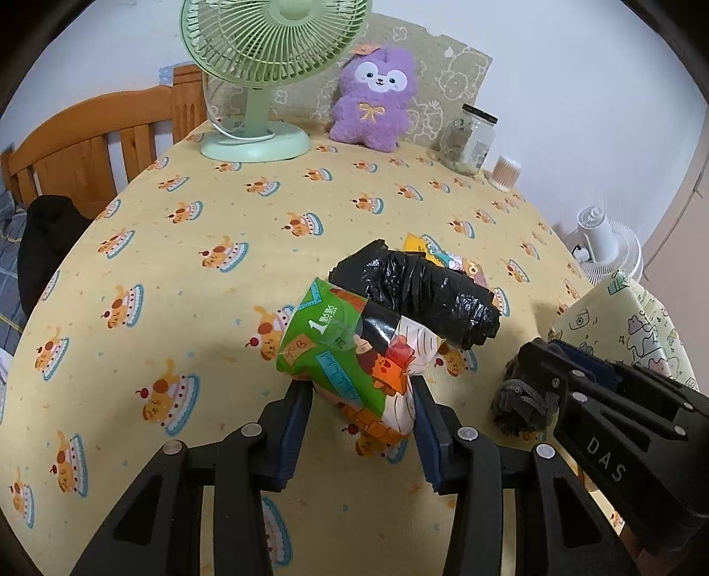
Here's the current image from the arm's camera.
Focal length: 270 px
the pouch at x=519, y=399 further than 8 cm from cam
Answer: yes
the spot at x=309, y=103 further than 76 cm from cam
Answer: no
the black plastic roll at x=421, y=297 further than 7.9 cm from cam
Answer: yes
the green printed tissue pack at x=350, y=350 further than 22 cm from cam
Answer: no
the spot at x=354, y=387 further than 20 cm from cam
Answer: no
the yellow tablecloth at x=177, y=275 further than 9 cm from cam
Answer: yes
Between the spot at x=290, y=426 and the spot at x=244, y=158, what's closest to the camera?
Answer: Looks like the spot at x=290, y=426.
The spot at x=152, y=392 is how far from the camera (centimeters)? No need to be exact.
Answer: The camera is 11 cm from the spot at x=152, y=392.
